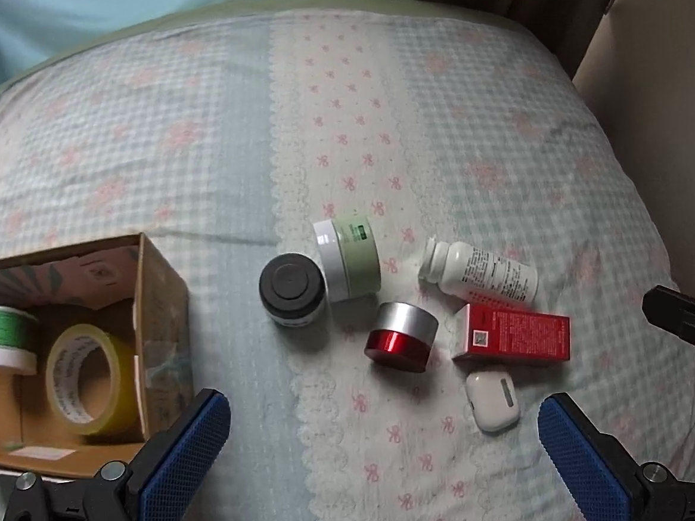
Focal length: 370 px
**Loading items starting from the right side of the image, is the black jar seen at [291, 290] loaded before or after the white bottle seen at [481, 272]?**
after

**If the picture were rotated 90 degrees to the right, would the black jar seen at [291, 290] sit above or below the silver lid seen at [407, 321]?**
above

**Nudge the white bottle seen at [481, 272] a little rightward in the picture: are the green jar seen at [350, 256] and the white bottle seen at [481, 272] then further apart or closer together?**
further apart

